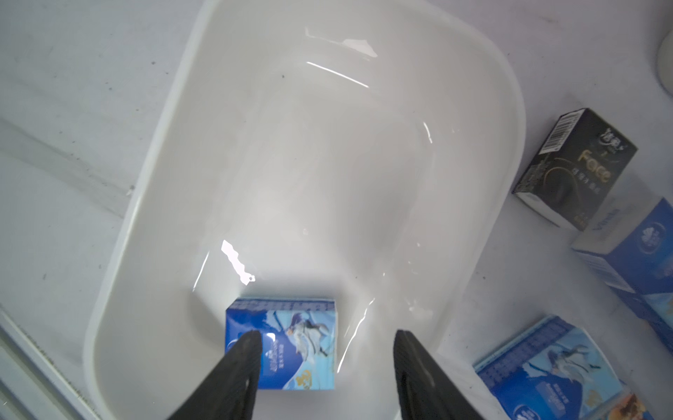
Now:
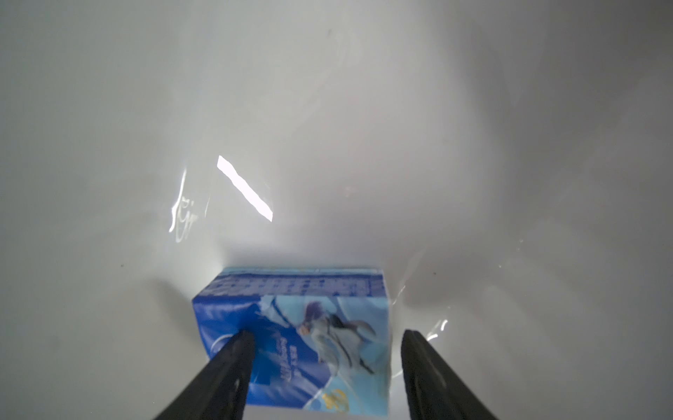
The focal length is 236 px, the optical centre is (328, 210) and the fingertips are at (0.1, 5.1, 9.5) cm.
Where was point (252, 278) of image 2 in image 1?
[259, 301]
